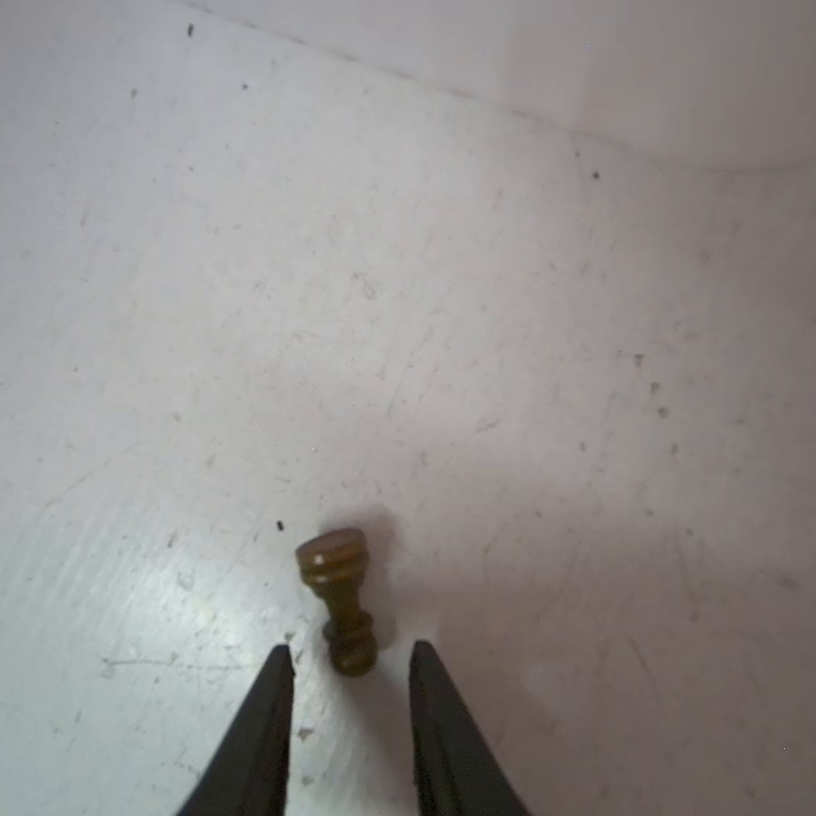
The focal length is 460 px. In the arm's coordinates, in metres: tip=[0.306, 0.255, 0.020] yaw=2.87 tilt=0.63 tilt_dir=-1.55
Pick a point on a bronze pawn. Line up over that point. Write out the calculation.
Bronze pawn: pixel (343, 602)
Spot straight below the gripper: (362, 656)
Gap right in the image: about -0.004 m
Gap up in the image: about 0.011 m
Image right, in the arm's axes = (cos(yaw), sin(yaw)) = (cos(2.87), sin(2.87)) = (-0.963, 0.268)
Image up, in the arm's axes = (-sin(yaw), cos(yaw)) = (-0.268, -0.963)
Move = gap right * image right + gap up * image up = -0.004 * (-0.963, 0.268) + 0.011 * (-0.268, -0.963) = (0.001, -0.012) m
Goal = tip + move = (0.306, 0.255) + (0.001, -0.012) = (0.307, 0.243) m
Distance to move = sqrt(0.001^2 + (-0.012)^2) = 0.012 m
Lined up already (within 0.02 m)? 0.012 < 0.02, so yes
